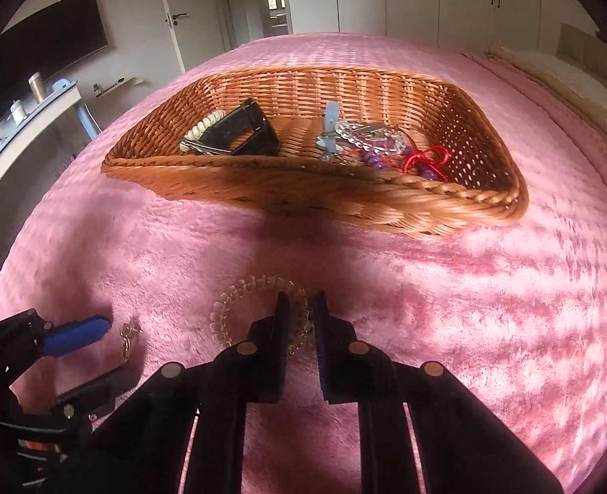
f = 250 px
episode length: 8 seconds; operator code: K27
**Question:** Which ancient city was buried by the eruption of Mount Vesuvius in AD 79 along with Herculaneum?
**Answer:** Pompeii

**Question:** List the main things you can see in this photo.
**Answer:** There is a wicker basket of small accessories, a clear beaded bracelet, a small silver-coloured trinket, a pink plush cover, black gripper jaws, a dark TV, a white door and white cupboards.

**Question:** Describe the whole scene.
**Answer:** A bedroom is seen from just behind a gripper, with a pink plush cover spread across the bed. A woven basket holding small accessories sits on the cover, and a clear beaded bracelet lies in front of it. A dark TV, an open white door and white cupboards are in the background.

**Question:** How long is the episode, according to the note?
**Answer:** The episode is 8 seconds long.

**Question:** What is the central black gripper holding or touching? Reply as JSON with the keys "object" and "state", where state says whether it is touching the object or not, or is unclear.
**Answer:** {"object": "clear beaded bracelet", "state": "unclear"}

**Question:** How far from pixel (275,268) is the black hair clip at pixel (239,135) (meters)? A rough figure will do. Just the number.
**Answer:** 0.13

